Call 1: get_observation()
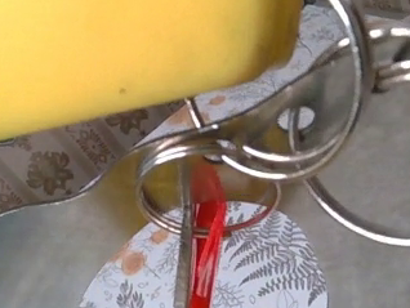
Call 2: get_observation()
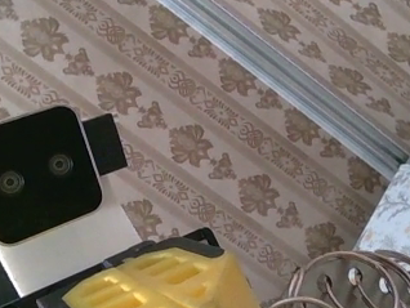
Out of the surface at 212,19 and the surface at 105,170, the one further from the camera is the surface at 212,19.
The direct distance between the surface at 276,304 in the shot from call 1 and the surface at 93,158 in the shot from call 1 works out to 41.0 cm.
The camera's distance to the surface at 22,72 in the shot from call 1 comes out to 4.9 cm.
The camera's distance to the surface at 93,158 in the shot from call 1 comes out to 73.7 cm.
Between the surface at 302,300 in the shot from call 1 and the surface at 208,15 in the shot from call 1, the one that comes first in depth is the surface at 208,15 in the shot from call 1.
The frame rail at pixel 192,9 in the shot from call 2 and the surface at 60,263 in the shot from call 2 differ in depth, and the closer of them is the surface at 60,263 in the shot from call 2.
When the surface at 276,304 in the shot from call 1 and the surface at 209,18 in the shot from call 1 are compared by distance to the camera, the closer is the surface at 209,18 in the shot from call 1.
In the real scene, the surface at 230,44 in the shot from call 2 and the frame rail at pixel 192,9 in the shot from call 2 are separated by 8.0 cm, point to point.
